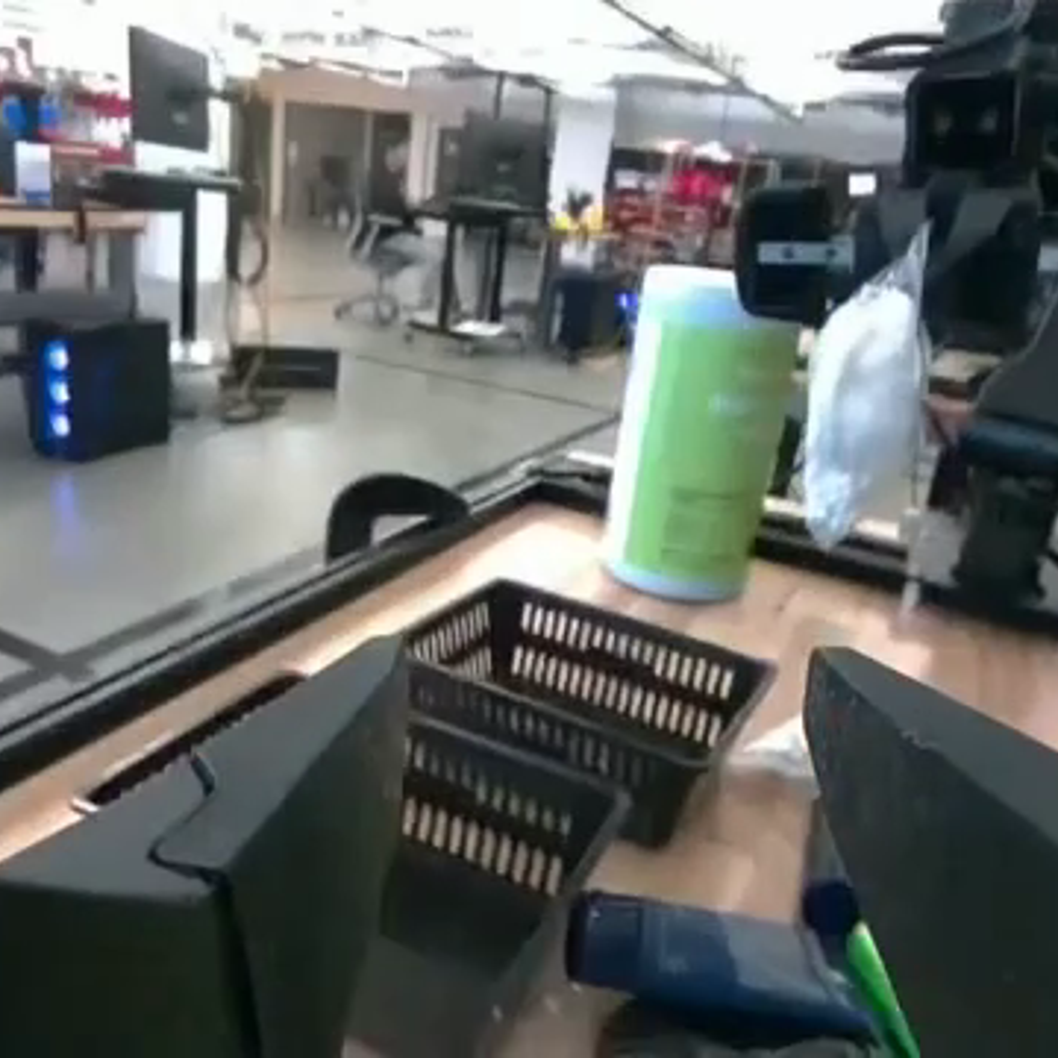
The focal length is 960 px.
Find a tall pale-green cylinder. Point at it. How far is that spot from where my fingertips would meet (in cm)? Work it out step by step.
Where the fingertips would meet: at (614, 705), depth ≈ 11.0 cm
Tall pale-green cylinder: at (712, 354), depth ≈ 60.6 cm
Forward = object depth − fingertip depth = 60.6 − 11.0 = 49.6 cm
Right of the fingertips ≈ 10.9 cm
Down from the fingertips ≈ -13.6 cm
Total distance = √(forward² + right² + down²) = √(49.6² + 10.9² + (-13.6)²) = 52.6 cm
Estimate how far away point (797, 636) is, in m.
0.632
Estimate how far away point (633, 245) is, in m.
5.058
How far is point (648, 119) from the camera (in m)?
4.782
